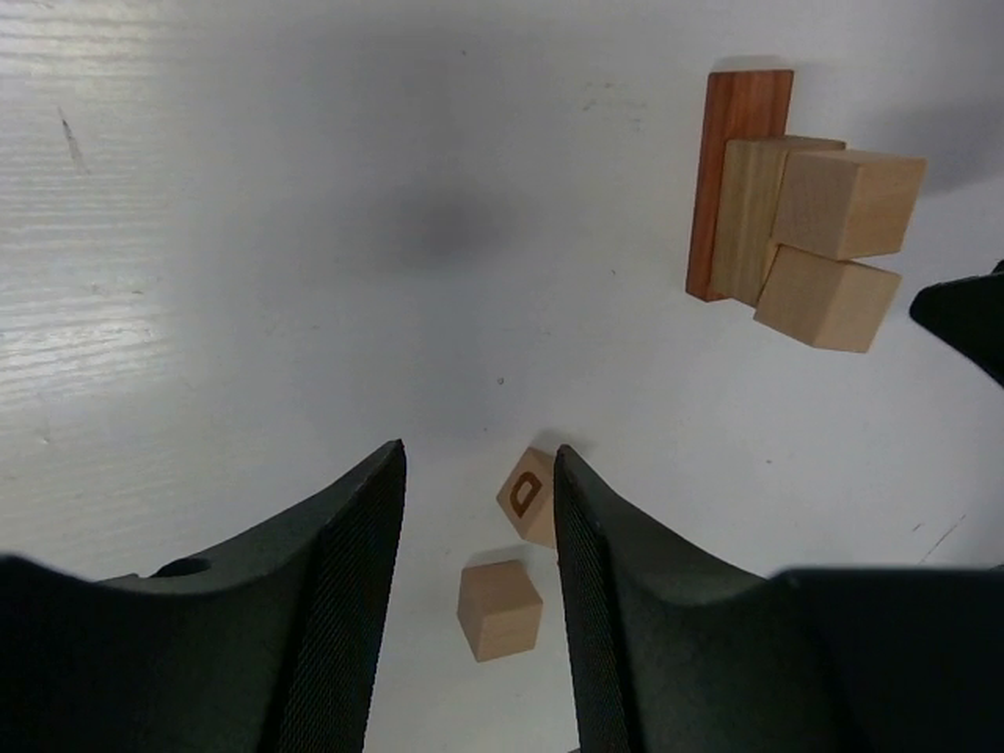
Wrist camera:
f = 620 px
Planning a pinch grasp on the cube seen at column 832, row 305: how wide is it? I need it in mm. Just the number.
41
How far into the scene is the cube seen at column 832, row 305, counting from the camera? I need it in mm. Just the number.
203
